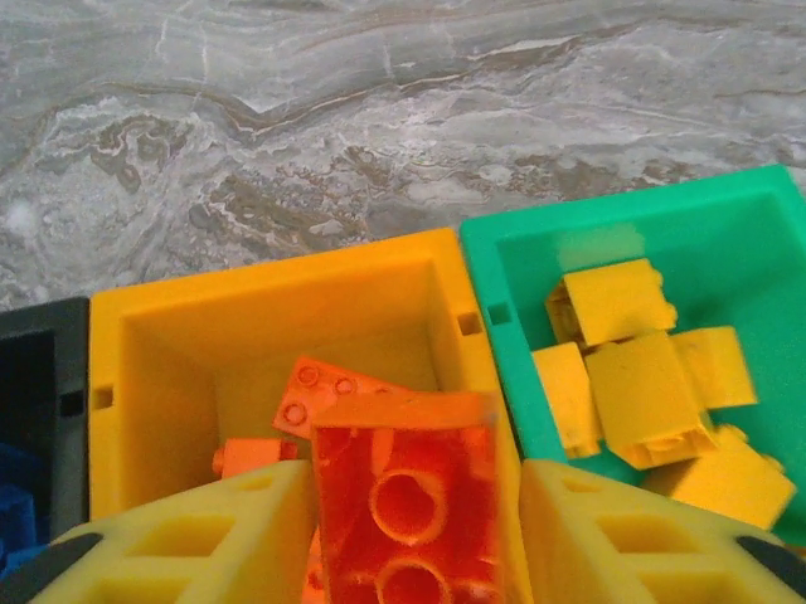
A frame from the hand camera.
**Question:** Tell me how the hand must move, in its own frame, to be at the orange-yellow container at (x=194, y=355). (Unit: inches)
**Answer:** Move 3.3 inches left, 1.1 inches down and 3.6 inches forward.

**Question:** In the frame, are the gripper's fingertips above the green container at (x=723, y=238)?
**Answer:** No.

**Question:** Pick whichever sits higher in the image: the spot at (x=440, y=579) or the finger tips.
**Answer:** The finger tips are higher in the image.

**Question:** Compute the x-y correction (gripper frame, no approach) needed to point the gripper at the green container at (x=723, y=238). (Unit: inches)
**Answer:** Shift it 4.6 inches right and 0.5 inches up.

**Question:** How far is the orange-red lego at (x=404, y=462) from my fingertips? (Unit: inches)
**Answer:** 0.3 inches away.

